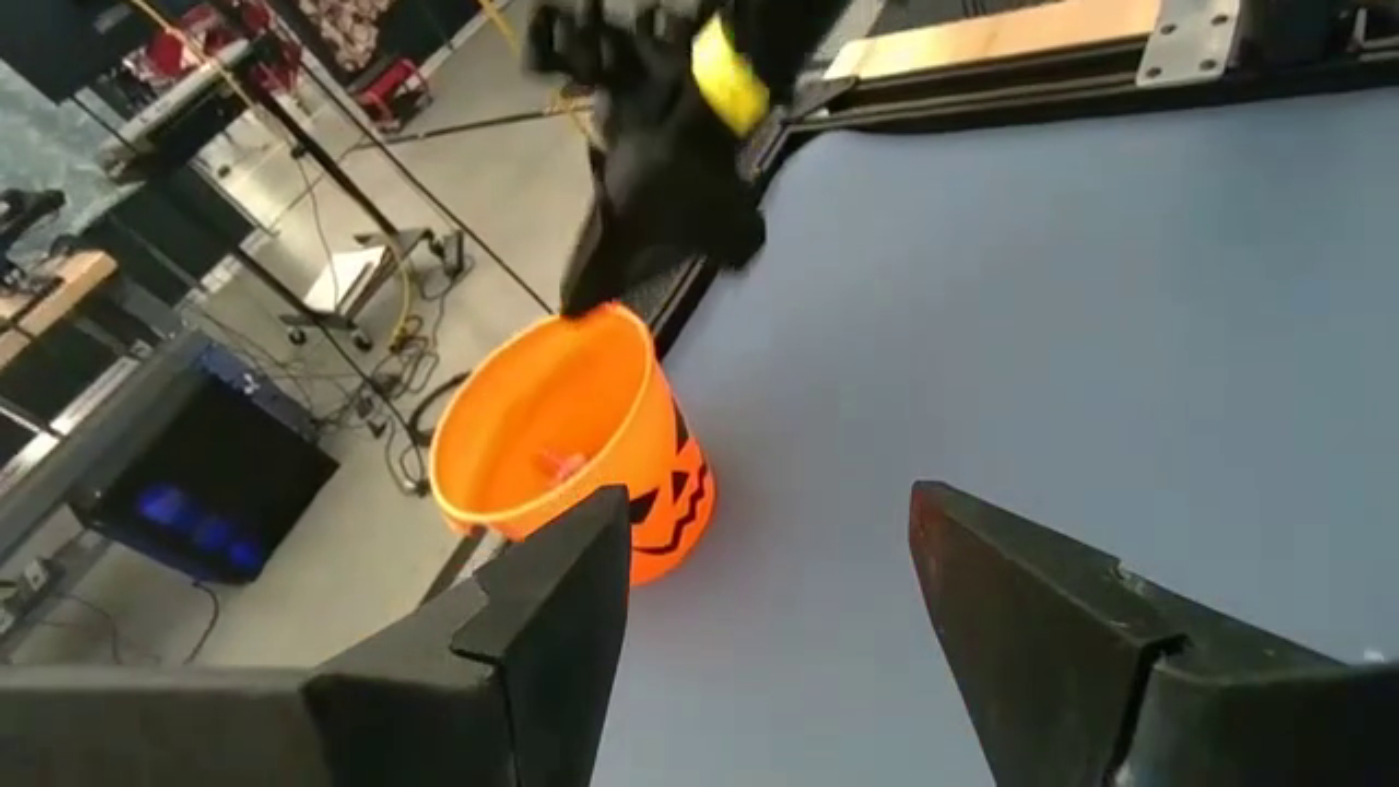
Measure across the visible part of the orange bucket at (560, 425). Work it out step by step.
True size ≈ 13.3 cm
Edges: (446, 517), (680, 413)
Size in the image = √((680 − 446)² + (517 − 413)²) = 256 px
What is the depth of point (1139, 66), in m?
0.492
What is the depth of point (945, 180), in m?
0.535
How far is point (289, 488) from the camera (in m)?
2.244
